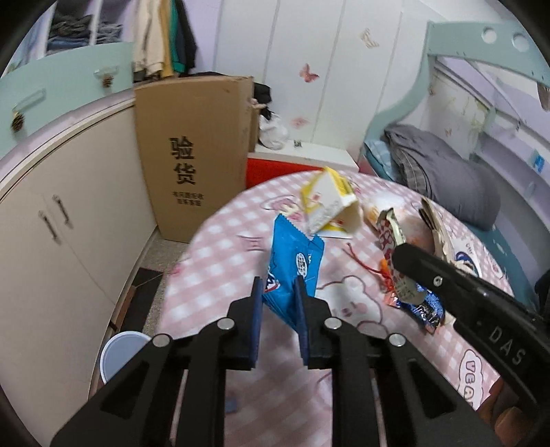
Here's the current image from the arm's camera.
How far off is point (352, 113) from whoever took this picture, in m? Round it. From the lens, point (352, 113) is about 1.23 m away.
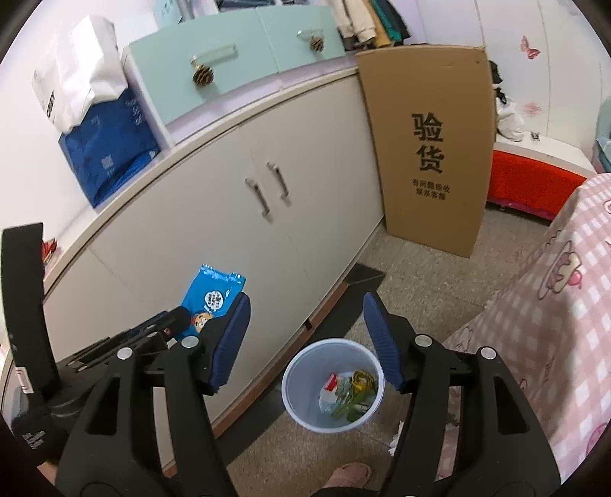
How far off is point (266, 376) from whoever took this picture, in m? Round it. From the lens, point (266, 376) is about 0.73 m away.
